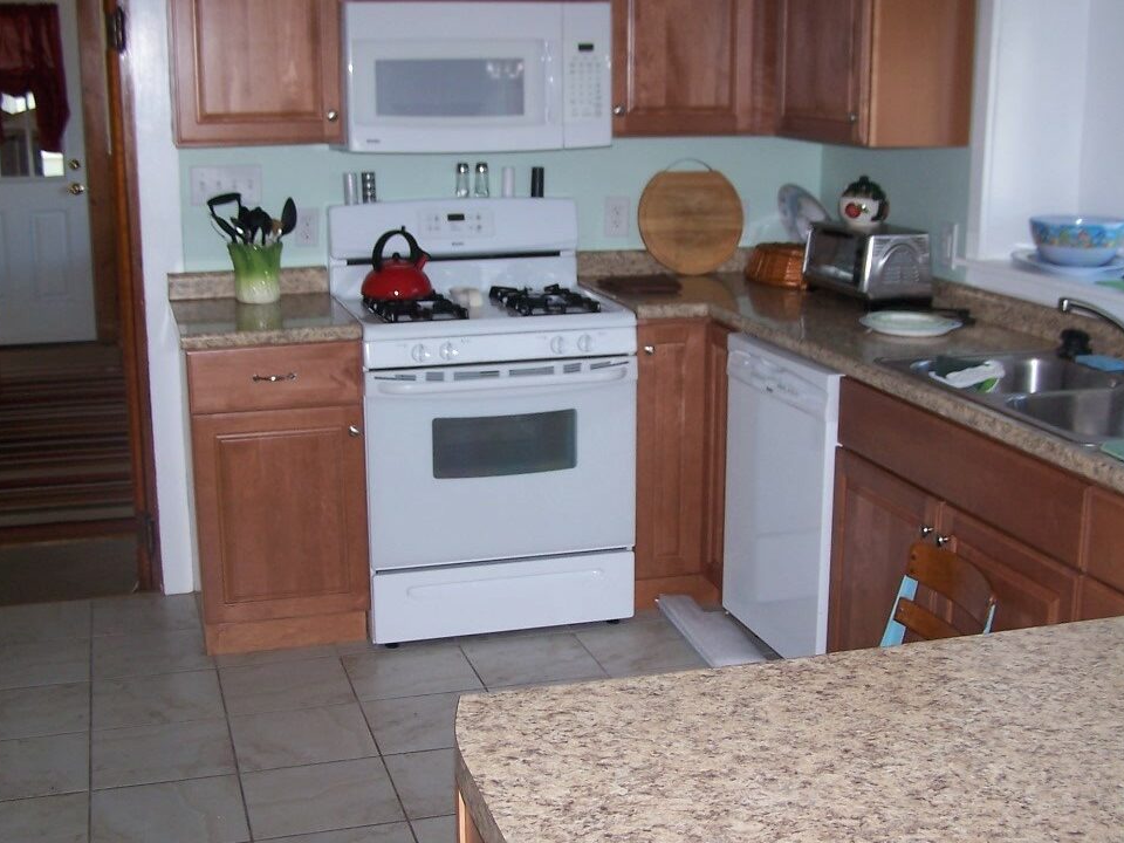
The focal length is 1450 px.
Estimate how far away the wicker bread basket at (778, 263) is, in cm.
430.1
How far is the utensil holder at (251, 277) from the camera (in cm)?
398.4
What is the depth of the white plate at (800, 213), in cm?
454.7
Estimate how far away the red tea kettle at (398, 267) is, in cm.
395.5
